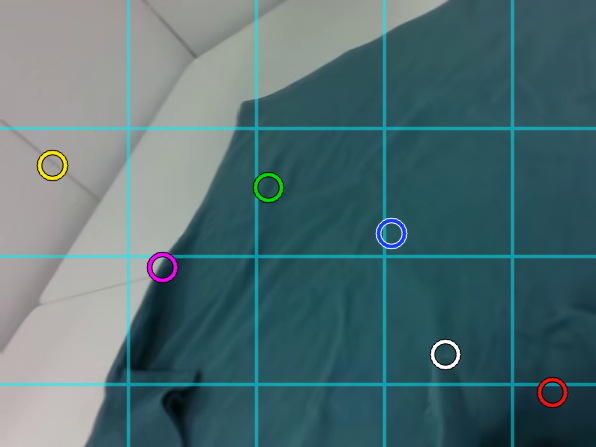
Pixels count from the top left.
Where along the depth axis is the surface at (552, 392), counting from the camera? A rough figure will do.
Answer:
27cm.
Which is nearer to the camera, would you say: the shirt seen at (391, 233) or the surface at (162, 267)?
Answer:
The shirt seen at (391, 233).
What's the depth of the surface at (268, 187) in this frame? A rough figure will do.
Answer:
59cm.
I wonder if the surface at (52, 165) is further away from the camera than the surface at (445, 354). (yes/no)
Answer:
Yes.
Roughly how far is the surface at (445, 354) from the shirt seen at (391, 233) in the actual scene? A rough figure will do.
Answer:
12cm.
